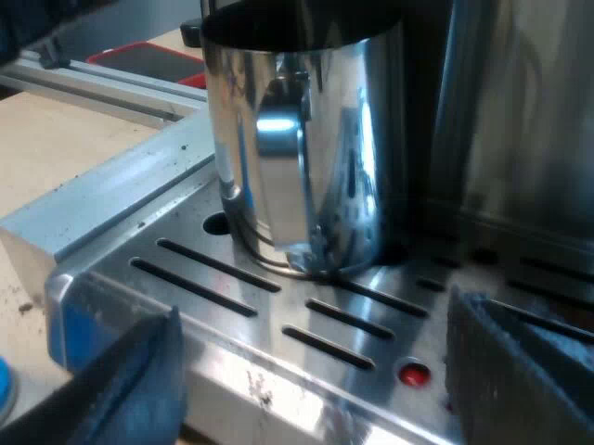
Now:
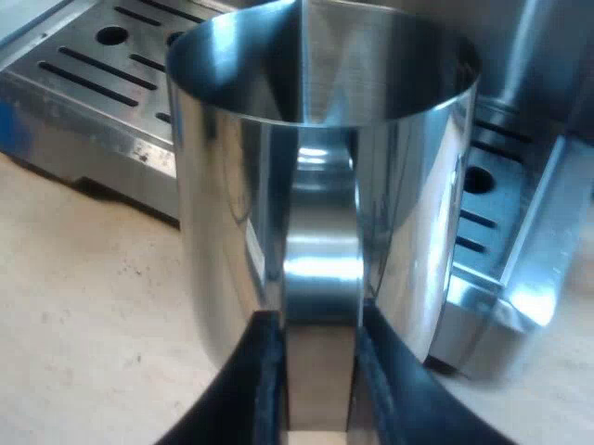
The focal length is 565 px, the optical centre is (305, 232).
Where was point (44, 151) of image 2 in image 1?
hidden
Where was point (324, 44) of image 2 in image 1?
out of view
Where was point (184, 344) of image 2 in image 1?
out of view
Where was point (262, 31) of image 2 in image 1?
out of view
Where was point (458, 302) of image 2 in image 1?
out of view
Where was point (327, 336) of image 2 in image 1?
moved
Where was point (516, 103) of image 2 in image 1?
out of view
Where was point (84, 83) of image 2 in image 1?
[186, 285]
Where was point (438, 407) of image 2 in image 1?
on the gripper
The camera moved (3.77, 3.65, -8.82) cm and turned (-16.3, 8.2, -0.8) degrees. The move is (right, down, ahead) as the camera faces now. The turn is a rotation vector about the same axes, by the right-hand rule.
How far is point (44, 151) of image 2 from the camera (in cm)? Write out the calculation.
Match in image 1: hidden, so can't triangulate
Estimated depth ~ 31.3 cm
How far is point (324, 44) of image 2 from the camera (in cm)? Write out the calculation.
Match in image 1: out of view, so can't triangulate
Estimated depth ~ 15.6 cm
